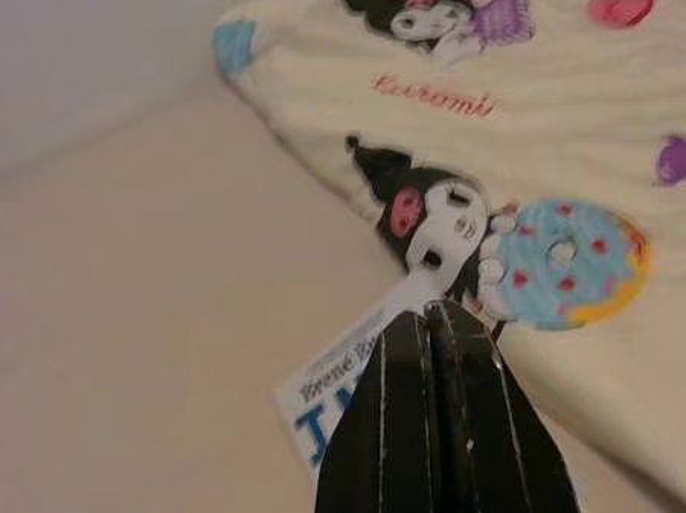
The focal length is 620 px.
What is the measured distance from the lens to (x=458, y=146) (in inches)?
22.48

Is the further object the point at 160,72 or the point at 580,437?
the point at 160,72

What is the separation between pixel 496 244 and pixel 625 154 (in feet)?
0.59

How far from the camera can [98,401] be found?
506 mm

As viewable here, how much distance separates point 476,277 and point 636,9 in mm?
461

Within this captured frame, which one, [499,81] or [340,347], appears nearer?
[340,347]

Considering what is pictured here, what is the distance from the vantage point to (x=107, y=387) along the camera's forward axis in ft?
1.68

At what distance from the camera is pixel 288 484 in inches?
16.06

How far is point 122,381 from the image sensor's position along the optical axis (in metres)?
0.51

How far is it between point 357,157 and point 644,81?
1.017ft

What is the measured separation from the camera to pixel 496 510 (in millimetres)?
65

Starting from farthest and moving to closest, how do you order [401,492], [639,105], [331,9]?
[331,9]
[639,105]
[401,492]

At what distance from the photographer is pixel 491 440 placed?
7.2 cm

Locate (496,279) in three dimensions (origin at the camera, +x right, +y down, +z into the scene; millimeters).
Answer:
(112, 17, 448)

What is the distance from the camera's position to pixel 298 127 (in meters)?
0.67

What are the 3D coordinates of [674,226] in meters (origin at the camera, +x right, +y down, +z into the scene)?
(0.259, -0.024, 0.468)

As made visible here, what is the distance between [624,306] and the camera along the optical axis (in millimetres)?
415

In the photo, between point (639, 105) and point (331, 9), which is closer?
point (639, 105)

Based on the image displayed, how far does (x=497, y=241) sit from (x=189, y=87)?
561mm

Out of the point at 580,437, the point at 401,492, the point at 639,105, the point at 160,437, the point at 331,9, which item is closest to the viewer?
the point at 401,492

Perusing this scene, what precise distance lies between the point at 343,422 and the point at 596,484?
0.34 meters

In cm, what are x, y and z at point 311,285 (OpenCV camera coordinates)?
(-2.6, 2.6, 53.9)

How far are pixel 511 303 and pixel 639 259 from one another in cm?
10.6
